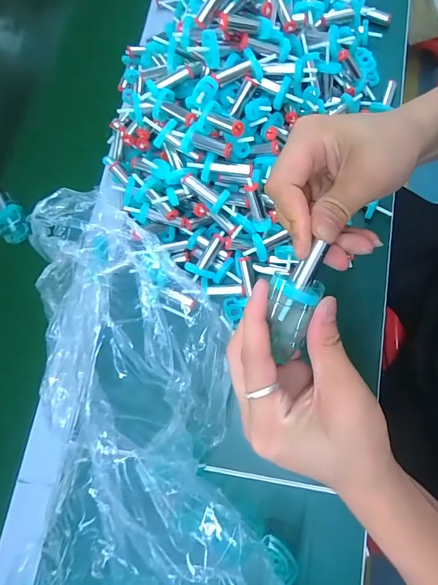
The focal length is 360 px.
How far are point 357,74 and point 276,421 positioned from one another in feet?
1.21

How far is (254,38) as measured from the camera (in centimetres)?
30.3

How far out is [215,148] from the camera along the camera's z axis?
32.2cm

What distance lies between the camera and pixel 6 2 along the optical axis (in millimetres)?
679

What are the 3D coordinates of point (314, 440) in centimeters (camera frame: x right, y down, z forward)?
(5.6, 7.9, 20.4)

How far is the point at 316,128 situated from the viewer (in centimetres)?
19.7

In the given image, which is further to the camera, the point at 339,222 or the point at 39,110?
the point at 39,110

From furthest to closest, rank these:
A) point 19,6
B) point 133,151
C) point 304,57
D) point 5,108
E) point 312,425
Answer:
point 5,108 → point 19,6 → point 133,151 → point 304,57 → point 312,425

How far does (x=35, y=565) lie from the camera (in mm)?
403

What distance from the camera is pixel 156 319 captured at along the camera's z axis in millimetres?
316

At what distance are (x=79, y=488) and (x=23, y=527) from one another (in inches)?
4.54

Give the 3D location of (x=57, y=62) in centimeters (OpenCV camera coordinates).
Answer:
(-34.2, -51.4, 79.5)

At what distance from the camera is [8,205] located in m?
0.45

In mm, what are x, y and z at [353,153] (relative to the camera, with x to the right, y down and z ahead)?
(84, -87, 198)

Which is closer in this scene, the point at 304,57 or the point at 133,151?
the point at 304,57

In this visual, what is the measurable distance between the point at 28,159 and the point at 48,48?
0.802 feet

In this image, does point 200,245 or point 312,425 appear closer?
point 312,425

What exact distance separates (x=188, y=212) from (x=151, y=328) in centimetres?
13.2

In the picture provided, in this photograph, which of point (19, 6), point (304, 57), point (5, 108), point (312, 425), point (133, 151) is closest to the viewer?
point (312, 425)

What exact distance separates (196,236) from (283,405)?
0.731 feet

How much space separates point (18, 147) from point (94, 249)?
698mm

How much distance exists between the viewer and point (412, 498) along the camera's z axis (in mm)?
221

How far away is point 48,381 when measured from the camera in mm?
360
